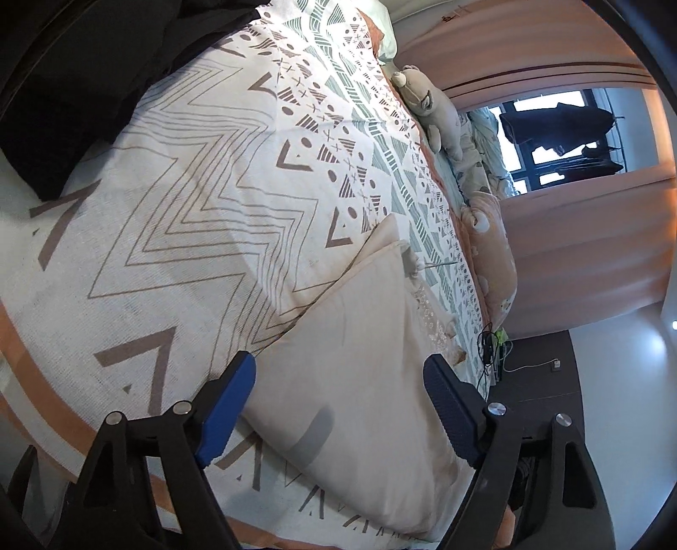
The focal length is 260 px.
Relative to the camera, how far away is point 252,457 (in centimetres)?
11.9

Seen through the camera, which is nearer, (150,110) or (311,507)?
(150,110)

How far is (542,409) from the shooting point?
1.248 meters

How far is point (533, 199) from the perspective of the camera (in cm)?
116.3

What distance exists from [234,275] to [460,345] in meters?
0.600

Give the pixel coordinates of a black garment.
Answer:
(63, 84)

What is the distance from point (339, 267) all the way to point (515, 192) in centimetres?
197.0

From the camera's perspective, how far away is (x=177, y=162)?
10.7 cm

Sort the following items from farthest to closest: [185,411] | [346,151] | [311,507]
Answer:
1. [346,151]
2. [311,507]
3. [185,411]

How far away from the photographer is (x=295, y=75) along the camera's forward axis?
24.0 cm

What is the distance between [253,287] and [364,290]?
10.3 centimetres

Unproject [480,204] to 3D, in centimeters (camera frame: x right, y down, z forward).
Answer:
(68.1, -39.0, 105.4)

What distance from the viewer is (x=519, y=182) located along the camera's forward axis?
1834 millimetres

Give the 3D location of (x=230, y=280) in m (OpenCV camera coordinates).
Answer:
(-0.057, -0.003, 0.133)

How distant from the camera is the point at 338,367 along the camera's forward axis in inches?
6.90

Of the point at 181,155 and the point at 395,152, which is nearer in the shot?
the point at 181,155

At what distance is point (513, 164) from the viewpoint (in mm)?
1764

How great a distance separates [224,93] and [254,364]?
18.3 cm

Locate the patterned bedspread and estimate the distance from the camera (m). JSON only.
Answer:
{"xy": [190, 212], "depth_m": 0.113}

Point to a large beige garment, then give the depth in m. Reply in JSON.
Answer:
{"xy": [359, 304], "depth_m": 0.209}
